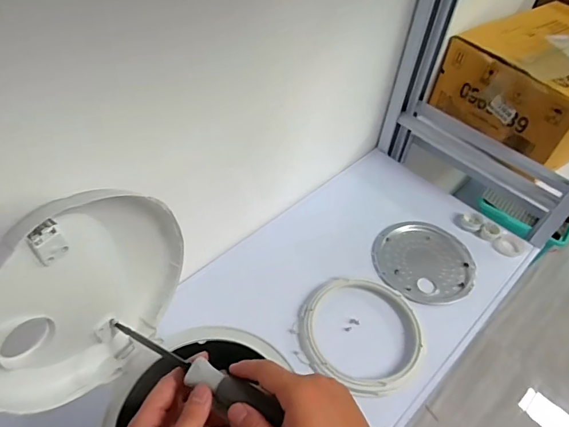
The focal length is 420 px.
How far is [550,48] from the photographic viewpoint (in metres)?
0.996

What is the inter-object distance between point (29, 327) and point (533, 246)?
2.856ft

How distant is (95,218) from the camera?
0.374 m

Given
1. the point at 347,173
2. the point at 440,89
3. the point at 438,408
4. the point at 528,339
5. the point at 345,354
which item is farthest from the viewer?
the point at 528,339

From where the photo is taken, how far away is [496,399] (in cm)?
153.7

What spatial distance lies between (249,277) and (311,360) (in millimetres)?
251

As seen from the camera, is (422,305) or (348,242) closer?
(422,305)

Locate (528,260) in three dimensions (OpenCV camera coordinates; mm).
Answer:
(474, 91, 824)

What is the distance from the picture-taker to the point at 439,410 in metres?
1.566

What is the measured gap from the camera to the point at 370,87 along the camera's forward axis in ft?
2.836

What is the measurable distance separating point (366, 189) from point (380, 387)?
41.6 cm

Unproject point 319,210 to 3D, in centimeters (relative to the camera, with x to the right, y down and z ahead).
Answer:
(7.3, -0.6, 87.2)

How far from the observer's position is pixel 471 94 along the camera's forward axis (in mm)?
1003

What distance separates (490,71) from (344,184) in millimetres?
417

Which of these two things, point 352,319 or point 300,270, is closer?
point 352,319

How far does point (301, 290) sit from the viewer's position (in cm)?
85.0

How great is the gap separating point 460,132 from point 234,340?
0.715 metres

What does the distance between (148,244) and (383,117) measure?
68.1 centimetres

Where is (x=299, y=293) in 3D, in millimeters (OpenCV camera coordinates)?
(29, 160, 851)

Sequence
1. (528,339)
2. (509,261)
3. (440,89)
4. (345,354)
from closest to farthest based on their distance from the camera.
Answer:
(345,354) < (509,261) < (440,89) < (528,339)

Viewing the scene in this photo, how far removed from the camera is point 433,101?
1.094 m

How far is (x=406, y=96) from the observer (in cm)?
93.3

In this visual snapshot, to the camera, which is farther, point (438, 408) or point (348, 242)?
point (438, 408)
